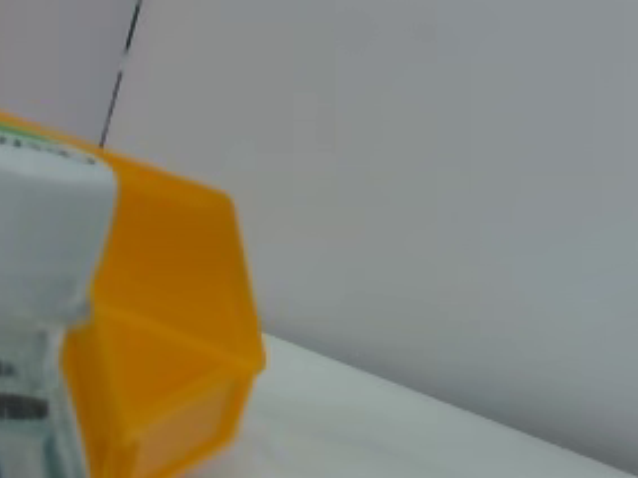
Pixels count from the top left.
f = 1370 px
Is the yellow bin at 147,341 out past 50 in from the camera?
No.
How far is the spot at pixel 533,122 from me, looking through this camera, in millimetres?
~800 mm.
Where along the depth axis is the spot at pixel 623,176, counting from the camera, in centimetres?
~78.8 cm.
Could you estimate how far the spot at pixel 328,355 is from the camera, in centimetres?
~84.7 cm.
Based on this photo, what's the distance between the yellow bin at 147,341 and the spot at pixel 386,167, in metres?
~0.316 m.
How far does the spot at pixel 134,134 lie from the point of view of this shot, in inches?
~34.4 in.
